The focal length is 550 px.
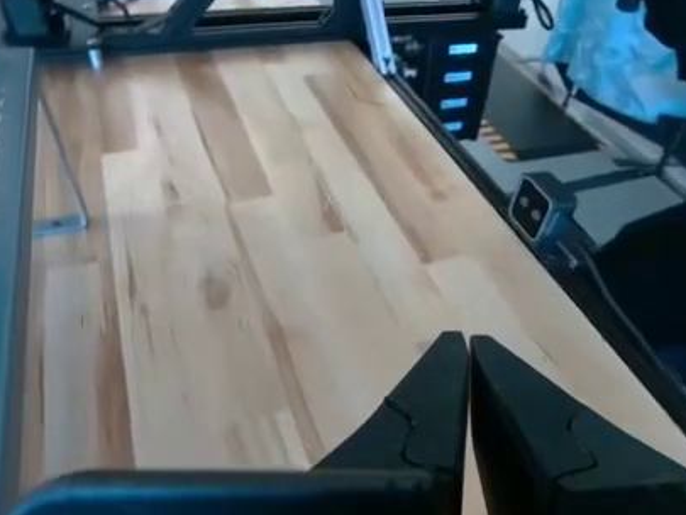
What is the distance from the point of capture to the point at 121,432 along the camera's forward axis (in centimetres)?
33.7

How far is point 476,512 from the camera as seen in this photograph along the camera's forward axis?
0.299m

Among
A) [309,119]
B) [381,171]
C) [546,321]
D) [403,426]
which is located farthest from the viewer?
[309,119]

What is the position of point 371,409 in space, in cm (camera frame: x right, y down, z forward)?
(1.9, 9.7, 34.9)

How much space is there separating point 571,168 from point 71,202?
97.32 inches

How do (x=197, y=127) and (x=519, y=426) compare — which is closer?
(x=519, y=426)

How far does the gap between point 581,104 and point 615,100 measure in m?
0.308

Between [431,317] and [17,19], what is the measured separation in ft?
1.835

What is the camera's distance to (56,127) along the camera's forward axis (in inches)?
22.94

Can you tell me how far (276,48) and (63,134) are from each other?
0.312 meters

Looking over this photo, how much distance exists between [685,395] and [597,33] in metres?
2.970

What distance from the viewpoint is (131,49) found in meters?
0.712

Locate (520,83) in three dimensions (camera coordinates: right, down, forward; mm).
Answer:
(1087, -1061, 3261)

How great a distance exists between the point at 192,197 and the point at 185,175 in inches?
1.38

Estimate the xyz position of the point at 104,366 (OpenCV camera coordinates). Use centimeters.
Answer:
(-15.1, 7.0, 37.0)

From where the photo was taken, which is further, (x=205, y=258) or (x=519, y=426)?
(x=205, y=258)

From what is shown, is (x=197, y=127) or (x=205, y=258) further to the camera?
(x=197, y=127)

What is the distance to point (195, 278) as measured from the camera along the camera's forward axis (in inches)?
17.01

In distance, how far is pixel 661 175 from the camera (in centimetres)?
253.7

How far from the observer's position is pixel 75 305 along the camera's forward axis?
410 mm

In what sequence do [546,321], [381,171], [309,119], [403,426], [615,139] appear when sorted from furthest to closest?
[615,139] → [309,119] → [381,171] → [546,321] → [403,426]

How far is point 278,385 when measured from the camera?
1.188 ft

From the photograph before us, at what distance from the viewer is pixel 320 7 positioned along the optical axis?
810 mm
